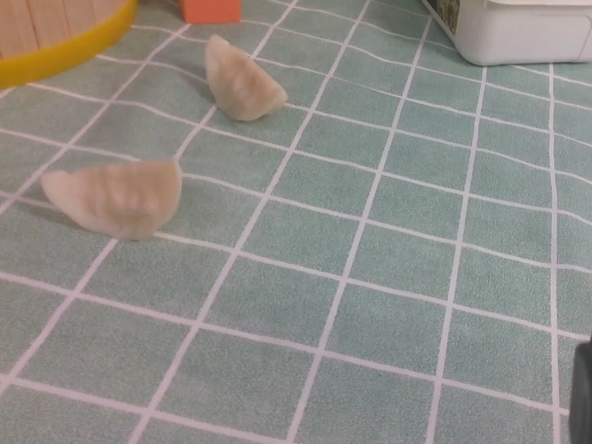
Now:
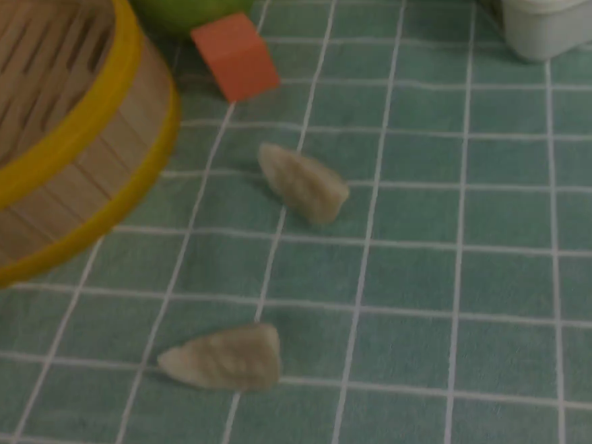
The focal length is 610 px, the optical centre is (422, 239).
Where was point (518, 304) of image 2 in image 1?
[425, 224]
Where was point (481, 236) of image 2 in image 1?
[401, 168]
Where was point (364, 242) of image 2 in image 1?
[288, 149]
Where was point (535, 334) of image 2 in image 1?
[436, 248]
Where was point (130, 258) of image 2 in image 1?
[40, 108]
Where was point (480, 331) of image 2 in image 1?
[384, 236]
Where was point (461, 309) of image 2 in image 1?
[370, 217]
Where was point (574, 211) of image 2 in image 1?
[488, 169]
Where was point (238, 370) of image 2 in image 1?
[130, 206]
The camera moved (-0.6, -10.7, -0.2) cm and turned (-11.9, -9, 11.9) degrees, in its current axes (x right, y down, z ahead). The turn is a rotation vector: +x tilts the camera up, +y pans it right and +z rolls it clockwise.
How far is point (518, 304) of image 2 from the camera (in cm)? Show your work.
In image 1: (425, 224)
Lens distortion: small
Corrected for the turn = (425, 224) rotated by (11.9, 9, -11.9) degrees = (506, 84)
Parallax in y = 84 - 304 = -220 px
Pixels from centre = 84 - 239 = -155 px
Depth = (focal length × move down - pixels from centre × move ahead) / parallax = (610 × (-10.7) - (-155) × (-0.2)) / (-220) = (-6527 - 31) / (-220) = -6558 / (-220) = 29.8 cm
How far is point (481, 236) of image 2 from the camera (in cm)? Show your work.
In image 1: (401, 168)
Lens distortion: small
Corrected for the turn = (401, 168) rotated by (11.9, 9, -11.9) degrees = (469, 30)
Parallax in y = 30 - 236 = -206 px
Pixels from centre = 30 - 239 = -209 px
Depth = (focal length × move down - pixels from centre × move ahead) / parallax = (610 × (-10.7) - (-209) × (-0.2)) / (-206) = (-6527 - 41.8) / (-206) = -6568.8 / (-206) = 31.9 cm
